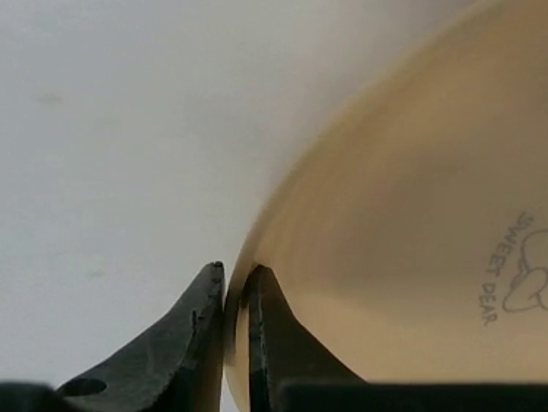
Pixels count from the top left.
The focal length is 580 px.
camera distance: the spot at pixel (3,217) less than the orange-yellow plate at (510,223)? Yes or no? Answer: no
